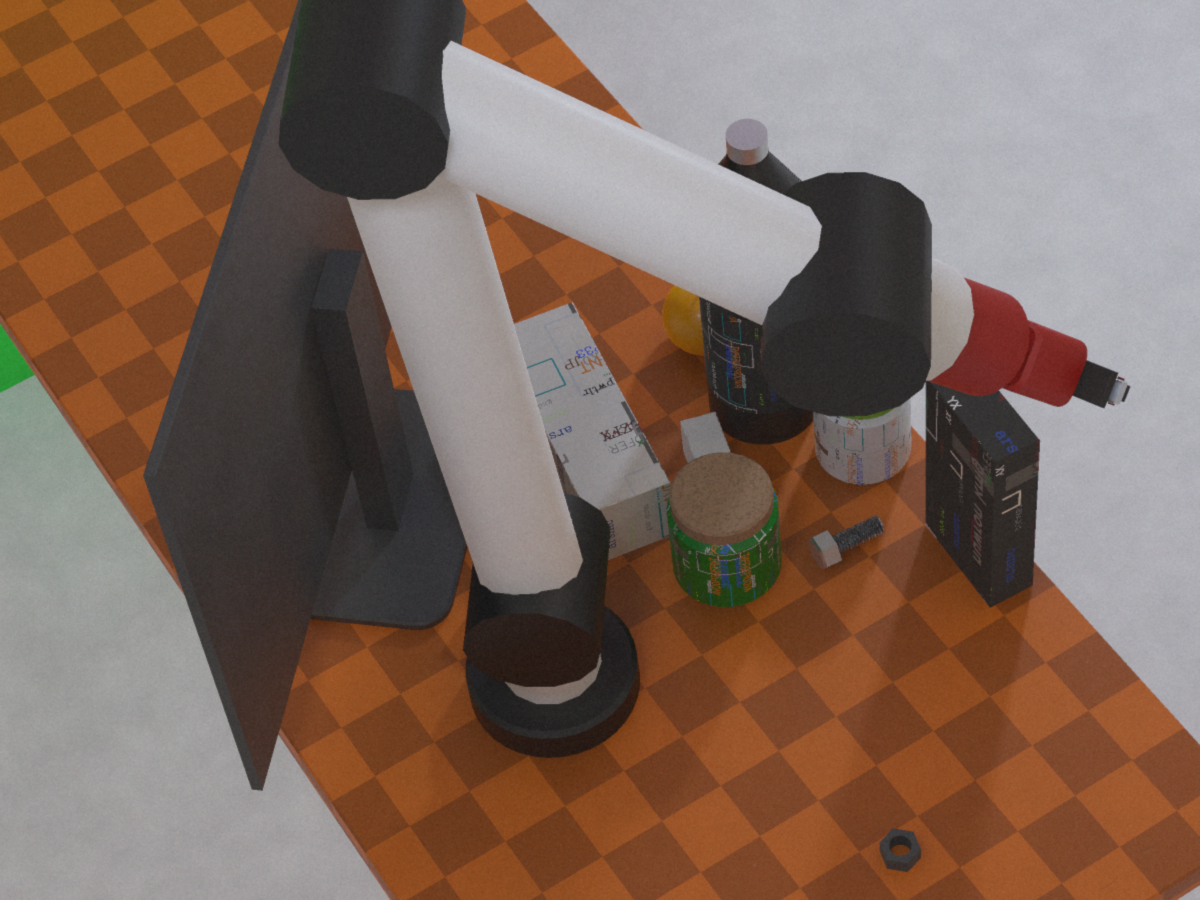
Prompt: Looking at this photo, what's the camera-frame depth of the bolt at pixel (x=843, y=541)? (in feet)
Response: 7.6 feet.

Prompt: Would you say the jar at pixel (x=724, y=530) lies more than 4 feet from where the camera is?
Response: Yes.

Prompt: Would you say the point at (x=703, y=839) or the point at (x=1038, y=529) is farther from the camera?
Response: The point at (x=1038, y=529).

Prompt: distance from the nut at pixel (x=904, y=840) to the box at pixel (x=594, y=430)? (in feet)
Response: 1.3 feet.

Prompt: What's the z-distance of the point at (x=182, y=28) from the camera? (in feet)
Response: 9.0 feet.

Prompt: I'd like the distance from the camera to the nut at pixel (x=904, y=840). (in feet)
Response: 7.1 feet.

